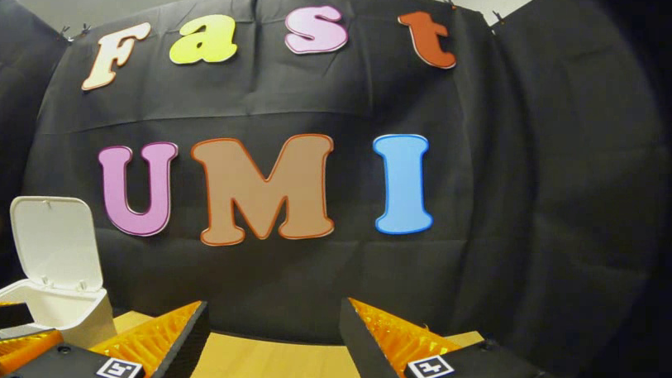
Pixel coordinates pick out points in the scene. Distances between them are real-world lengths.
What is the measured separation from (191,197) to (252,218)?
0.617 feet

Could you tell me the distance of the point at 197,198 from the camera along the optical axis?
2.172ft

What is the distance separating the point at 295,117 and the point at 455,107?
1.524 ft

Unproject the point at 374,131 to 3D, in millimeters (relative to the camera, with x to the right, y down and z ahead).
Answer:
(104, -168, 699)

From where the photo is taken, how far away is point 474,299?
679 millimetres

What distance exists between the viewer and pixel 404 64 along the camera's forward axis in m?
0.721

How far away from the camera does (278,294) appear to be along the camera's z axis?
661 millimetres

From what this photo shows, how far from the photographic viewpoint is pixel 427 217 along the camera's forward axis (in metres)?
0.689

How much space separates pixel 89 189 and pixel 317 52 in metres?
0.897

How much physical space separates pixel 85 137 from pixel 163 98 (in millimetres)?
366

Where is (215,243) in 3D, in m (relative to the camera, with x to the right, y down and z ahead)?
(-0.313, 0.162, 0.653)

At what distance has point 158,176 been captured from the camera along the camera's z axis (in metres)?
0.653

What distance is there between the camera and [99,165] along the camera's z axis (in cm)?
64.2

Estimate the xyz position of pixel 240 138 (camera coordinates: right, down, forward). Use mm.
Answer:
(-246, -156, 678)

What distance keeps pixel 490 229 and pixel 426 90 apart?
0.474m

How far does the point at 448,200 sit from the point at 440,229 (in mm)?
88

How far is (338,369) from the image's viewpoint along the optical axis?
51.9cm

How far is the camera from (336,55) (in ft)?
2.342
